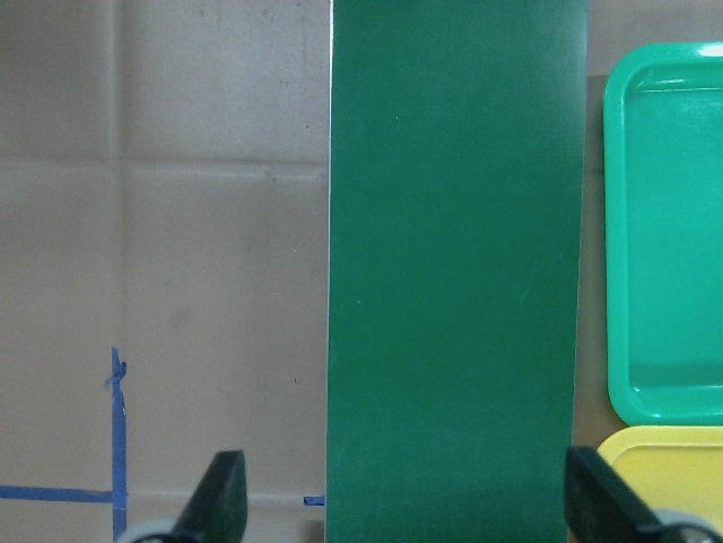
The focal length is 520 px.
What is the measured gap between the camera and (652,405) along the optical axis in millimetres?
364

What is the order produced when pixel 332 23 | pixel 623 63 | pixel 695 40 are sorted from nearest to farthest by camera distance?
1. pixel 332 23
2. pixel 623 63
3. pixel 695 40

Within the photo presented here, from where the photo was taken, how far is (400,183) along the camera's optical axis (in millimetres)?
304

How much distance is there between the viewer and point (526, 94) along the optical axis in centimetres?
30.1

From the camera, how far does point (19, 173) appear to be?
375 mm

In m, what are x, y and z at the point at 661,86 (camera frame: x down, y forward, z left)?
(-0.127, 0.365, -0.206)

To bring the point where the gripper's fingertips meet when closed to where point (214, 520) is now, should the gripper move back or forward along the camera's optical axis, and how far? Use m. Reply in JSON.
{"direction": "back", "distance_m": 0.045}

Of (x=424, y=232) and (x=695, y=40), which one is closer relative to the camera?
(x=424, y=232)

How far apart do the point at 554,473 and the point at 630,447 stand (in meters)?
0.102

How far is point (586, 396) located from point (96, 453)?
36.6cm

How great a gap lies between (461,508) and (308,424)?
0.411 ft

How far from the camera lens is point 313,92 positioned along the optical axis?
0.371 m

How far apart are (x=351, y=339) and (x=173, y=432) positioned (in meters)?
0.174

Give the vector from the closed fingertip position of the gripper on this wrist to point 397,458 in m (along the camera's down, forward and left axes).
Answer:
(0.055, 0.155, -0.007)

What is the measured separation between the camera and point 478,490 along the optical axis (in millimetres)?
317

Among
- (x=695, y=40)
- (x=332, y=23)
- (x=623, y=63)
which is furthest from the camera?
(x=695, y=40)

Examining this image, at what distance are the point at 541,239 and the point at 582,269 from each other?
91 millimetres

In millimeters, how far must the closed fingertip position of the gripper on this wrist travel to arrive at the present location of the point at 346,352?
153

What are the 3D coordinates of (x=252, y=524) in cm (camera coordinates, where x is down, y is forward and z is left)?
(19.2, 39.1, 8.7)

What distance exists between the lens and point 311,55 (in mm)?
369

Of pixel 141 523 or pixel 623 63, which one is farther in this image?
pixel 141 523

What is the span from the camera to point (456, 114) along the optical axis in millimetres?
302

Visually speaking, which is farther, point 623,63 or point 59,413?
point 59,413

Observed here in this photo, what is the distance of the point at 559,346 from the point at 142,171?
306 millimetres

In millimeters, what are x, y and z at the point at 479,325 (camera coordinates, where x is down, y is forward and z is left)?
(34, 310, -66)

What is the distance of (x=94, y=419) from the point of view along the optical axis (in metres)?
0.386

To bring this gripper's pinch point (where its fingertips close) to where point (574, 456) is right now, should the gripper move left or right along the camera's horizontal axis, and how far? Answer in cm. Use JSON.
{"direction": "right", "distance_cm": 4.4}
